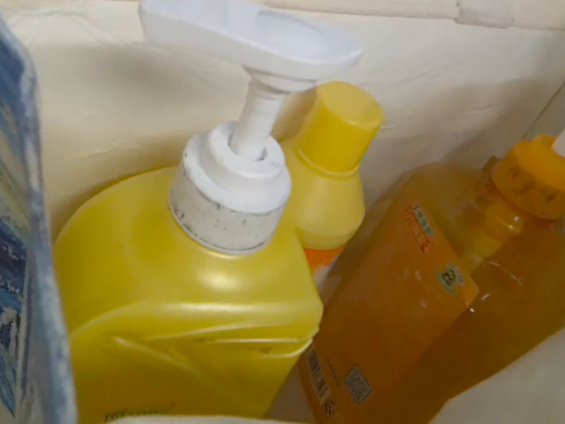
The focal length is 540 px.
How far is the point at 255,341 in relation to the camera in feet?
0.57

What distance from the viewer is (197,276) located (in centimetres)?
16.2

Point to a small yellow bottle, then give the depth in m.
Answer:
(330,185), 0.229 m

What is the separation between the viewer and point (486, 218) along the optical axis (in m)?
0.29

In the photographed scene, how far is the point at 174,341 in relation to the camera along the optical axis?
0.16 metres

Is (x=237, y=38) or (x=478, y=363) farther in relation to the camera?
(x=478, y=363)

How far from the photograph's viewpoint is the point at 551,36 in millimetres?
313

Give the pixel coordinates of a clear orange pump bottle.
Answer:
[458,293]

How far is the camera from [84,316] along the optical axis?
16.1 centimetres

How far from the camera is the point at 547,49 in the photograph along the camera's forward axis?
316 millimetres

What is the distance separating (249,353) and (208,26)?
0.10m

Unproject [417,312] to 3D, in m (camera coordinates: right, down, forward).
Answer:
(0.067, 0.049, 0.305)

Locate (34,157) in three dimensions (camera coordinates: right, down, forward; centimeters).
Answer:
(-4.2, -0.9, 8.5)

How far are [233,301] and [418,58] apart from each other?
16.4 cm

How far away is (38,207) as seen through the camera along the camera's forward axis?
81mm

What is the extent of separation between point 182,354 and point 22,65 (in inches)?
4.09

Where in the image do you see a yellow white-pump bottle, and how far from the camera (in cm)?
(184, 293), 16.1 cm

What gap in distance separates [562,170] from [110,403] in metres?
0.22

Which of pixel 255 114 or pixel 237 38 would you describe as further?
pixel 255 114

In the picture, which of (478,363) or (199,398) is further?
(478,363)
